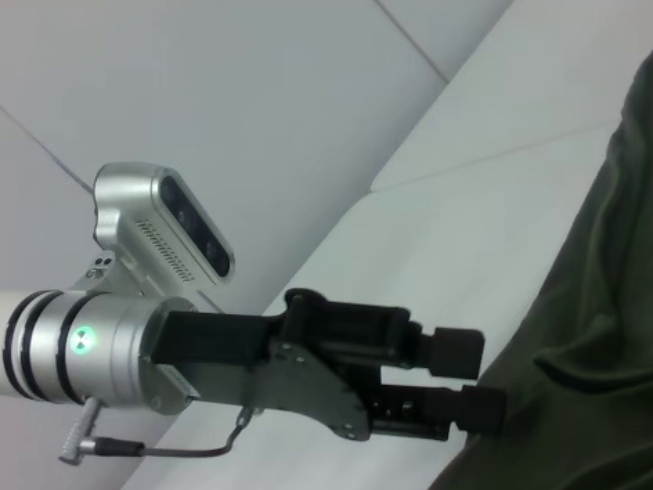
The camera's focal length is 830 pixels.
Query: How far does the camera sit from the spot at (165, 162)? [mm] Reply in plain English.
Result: 947 millimetres.
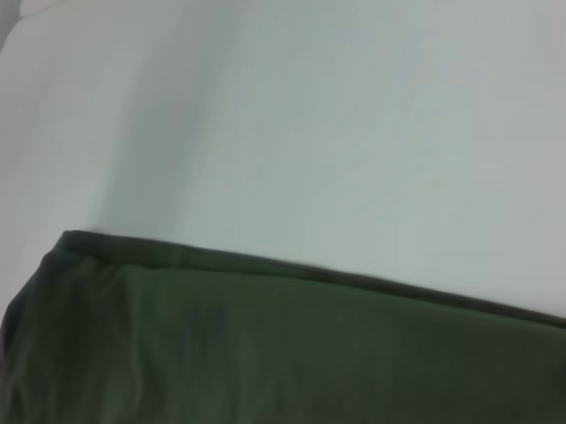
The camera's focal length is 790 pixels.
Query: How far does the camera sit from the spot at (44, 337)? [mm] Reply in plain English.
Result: 566 millimetres.
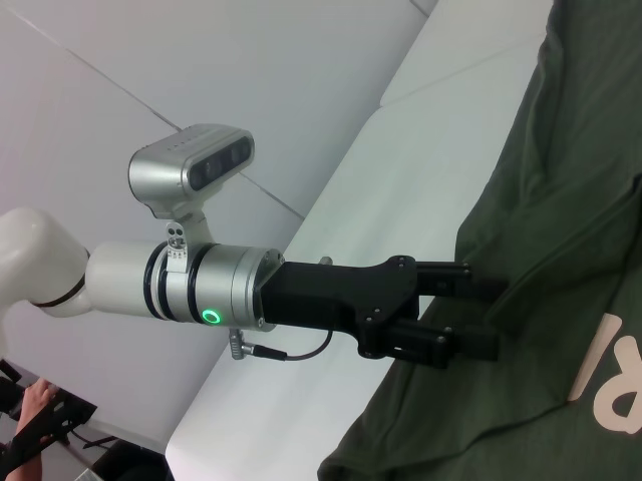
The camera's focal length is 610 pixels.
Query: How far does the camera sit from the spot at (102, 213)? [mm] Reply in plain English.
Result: 926 millimetres.
